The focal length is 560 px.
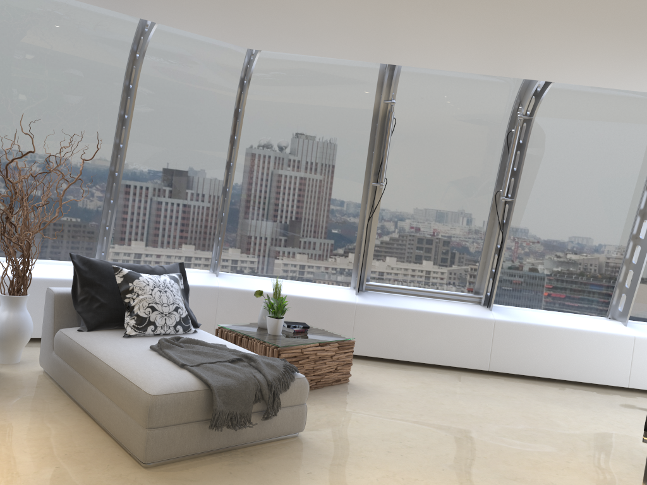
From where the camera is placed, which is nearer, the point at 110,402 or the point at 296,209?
the point at 110,402

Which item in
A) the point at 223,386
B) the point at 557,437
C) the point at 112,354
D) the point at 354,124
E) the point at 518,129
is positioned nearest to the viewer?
the point at 223,386

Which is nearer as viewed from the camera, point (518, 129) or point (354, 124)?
point (518, 129)

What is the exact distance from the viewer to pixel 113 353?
3719 mm

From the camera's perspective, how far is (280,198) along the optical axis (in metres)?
6.45

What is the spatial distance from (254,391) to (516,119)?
4164 mm

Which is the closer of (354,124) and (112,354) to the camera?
(112,354)

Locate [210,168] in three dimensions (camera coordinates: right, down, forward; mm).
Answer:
(-1268, -823, 6265)

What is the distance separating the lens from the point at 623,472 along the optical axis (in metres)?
3.83

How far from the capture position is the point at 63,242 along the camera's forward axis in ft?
19.1

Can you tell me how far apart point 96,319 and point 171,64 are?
2.75 metres

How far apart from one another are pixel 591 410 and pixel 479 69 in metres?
3.32

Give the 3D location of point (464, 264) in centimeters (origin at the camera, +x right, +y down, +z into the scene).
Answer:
(165, 26, 657)

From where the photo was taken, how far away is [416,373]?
5926mm

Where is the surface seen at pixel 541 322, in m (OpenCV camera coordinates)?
(2.43, 0.89, 6.23)

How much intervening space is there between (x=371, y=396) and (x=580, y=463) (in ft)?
5.60

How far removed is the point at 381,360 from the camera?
6.36 m

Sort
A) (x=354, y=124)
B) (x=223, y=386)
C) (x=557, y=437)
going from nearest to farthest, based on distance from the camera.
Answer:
1. (x=223, y=386)
2. (x=557, y=437)
3. (x=354, y=124)

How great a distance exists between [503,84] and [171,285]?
385 cm

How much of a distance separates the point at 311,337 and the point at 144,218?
2415 mm

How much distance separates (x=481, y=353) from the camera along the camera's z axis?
244 inches

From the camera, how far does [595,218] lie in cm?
631

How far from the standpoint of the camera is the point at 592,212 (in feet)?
20.6
